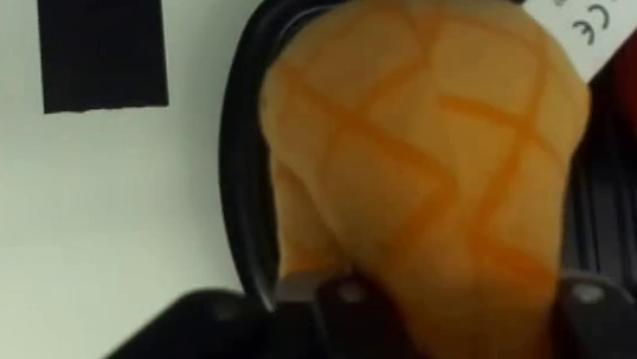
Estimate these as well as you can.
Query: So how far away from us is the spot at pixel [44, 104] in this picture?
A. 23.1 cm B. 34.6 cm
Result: B
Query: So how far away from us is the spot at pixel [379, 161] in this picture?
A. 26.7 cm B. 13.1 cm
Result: B
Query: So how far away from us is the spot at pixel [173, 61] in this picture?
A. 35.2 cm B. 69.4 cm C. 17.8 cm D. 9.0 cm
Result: A
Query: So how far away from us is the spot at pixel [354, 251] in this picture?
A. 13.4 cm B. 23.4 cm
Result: A
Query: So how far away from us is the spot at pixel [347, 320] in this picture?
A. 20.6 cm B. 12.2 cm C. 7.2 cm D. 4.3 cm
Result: B
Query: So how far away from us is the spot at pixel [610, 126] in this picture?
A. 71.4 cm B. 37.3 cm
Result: B
